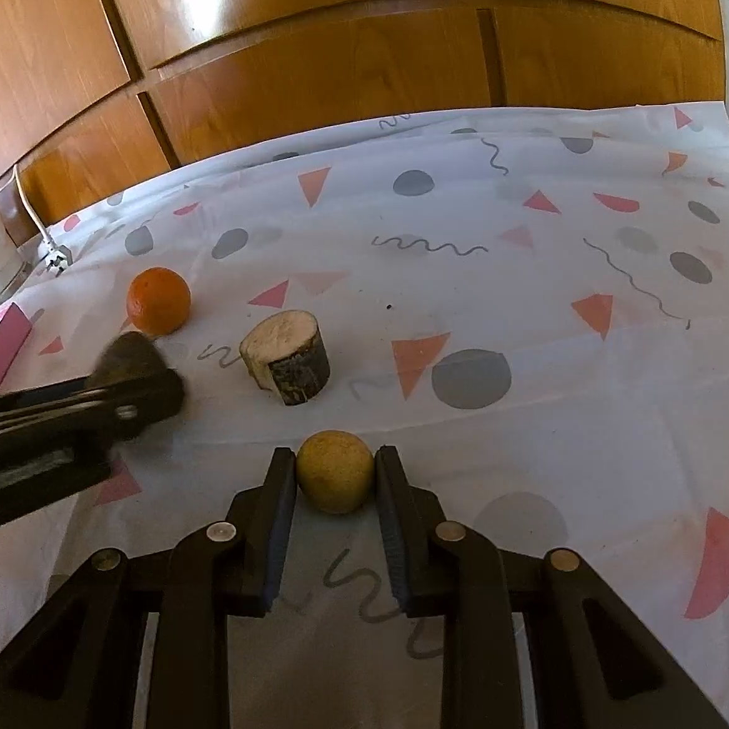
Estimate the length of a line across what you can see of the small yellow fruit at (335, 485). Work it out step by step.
Actual size: about 2.5 cm
Opposite edges: (335, 430), (335, 515)
Apparent size = 515 - 430 = 85 px
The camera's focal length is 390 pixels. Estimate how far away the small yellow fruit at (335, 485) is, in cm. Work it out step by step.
Distance = focal length * actual size / apparent size = 390 * 2.5 / 85 = 11.5 cm
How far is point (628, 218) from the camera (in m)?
0.183
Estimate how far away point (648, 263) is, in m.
0.153
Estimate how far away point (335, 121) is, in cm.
36.0
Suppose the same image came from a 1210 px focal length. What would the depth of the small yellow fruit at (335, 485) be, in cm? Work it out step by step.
Distance = focal length * actual size / apparent size = 1210 * 2.5 / 85 = 35.6 cm
